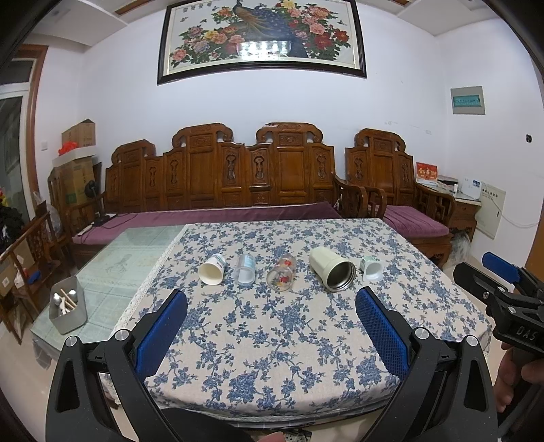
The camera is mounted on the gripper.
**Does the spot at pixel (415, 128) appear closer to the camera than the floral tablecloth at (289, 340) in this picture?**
no

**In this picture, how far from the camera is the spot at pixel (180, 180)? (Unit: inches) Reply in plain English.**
From the viewpoint of this photo, the spot at pixel (180, 180) is 61.9 inches away.

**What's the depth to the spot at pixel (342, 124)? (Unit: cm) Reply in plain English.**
The range from the camera to the spot at pixel (342, 124) is 150.2 centimeters.

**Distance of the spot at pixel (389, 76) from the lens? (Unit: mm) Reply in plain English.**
The camera is separated from the spot at pixel (389, 76) by 1297 millimeters.

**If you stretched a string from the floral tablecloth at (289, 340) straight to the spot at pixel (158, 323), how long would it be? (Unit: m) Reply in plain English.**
Measured in 3D, the distance from the floral tablecloth at (289, 340) to the spot at pixel (158, 323) is 0.368 meters.

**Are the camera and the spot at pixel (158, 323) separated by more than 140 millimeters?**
no

